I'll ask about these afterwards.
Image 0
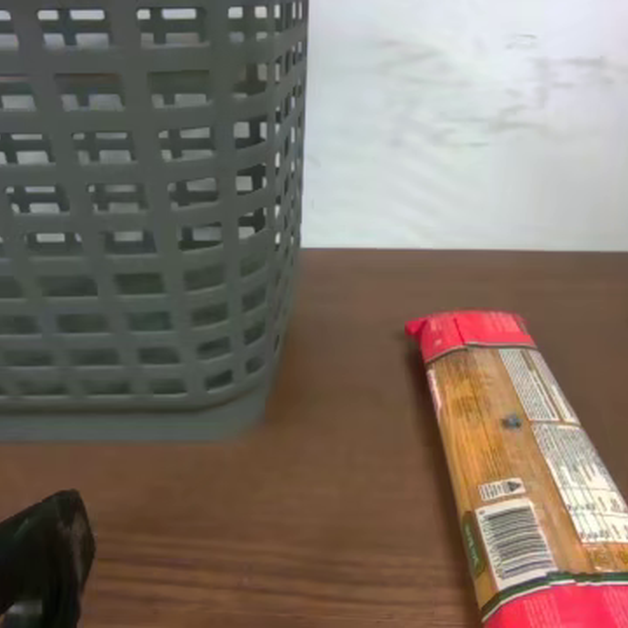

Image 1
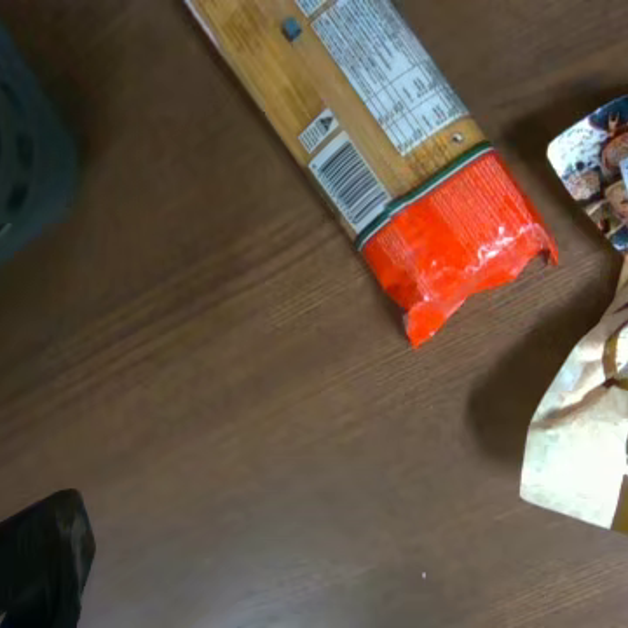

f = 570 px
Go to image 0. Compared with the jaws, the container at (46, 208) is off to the left.
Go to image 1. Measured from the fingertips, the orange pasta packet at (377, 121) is 219 mm away.
